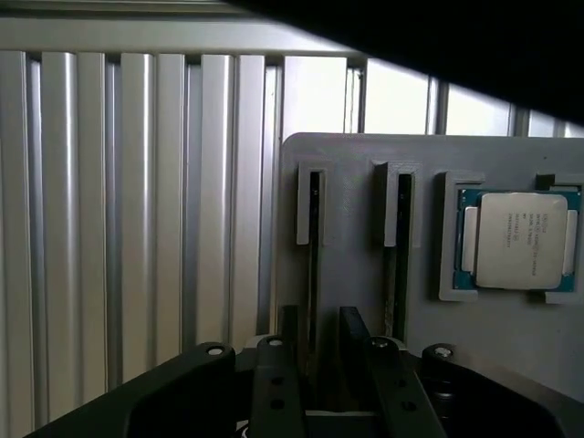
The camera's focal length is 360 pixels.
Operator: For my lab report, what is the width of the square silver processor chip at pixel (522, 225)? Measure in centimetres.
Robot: 4 cm.
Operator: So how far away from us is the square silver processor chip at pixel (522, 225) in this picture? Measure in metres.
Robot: 0.15 m.
